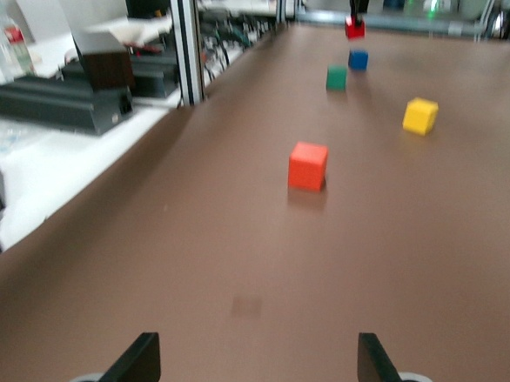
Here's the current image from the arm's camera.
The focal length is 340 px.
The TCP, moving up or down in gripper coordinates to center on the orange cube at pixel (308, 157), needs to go 0.11 m up.
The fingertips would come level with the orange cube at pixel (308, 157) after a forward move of 0.33 m.
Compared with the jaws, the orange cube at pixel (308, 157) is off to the right.
